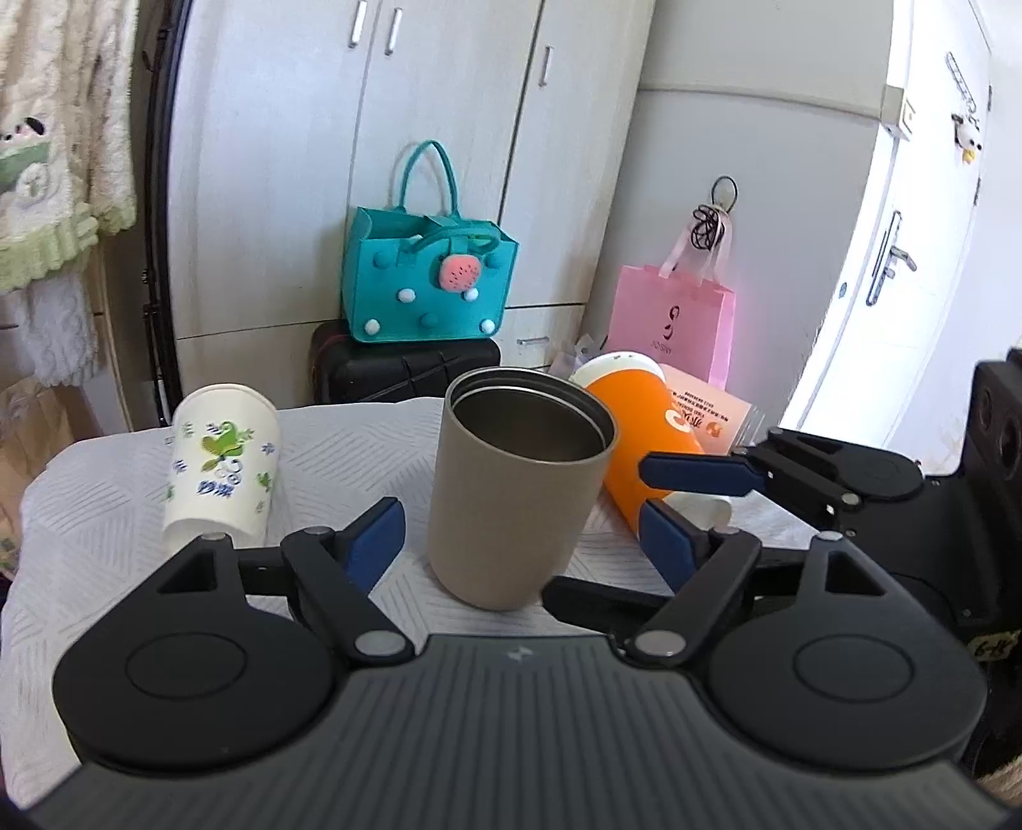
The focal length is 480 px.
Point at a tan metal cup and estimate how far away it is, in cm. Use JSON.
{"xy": [527, 442], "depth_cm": 23.3}
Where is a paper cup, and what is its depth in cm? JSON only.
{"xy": [221, 477], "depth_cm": 18.7}
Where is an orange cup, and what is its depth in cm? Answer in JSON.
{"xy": [630, 382], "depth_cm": 32.2}
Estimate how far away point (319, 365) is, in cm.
79.4
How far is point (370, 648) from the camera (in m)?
0.055
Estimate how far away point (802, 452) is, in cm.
18.3
